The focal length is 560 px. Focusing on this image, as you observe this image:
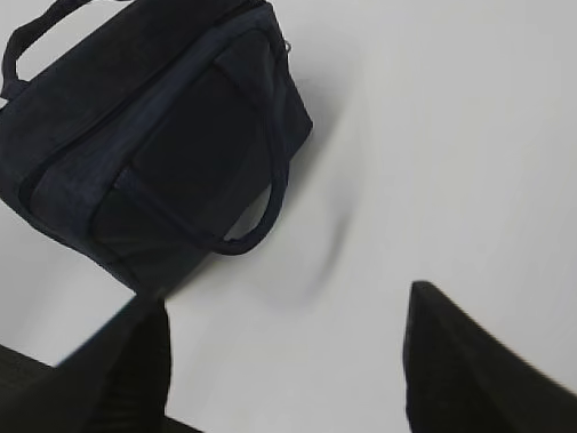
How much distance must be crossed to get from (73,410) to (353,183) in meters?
0.47

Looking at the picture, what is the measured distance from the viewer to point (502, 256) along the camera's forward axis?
494 mm

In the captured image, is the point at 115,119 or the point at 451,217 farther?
the point at 451,217

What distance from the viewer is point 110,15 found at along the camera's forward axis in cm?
65.8

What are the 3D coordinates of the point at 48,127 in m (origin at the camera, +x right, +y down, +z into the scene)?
(-0.165, -0.062, 0.387)

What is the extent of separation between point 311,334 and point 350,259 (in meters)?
0.07

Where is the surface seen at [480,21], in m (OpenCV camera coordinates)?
(0.201, -0.204, 0.586)

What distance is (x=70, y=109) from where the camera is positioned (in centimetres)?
39.0

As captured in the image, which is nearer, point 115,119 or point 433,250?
point 115,119

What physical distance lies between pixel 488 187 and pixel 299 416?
0.26 metres

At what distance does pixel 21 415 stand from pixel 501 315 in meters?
0.46

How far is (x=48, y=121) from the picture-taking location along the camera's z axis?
1.275 feet

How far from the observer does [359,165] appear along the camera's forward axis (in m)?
0.54

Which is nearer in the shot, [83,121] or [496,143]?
[83,121]

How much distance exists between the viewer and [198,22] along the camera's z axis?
41.2 centimetres

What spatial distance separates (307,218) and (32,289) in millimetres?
270

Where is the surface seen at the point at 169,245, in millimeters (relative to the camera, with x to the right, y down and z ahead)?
(-95, 23, 448)

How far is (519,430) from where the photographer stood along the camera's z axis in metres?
0.07

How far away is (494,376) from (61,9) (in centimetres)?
51.6

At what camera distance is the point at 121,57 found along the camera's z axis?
0.40m

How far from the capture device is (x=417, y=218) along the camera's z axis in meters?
0.52
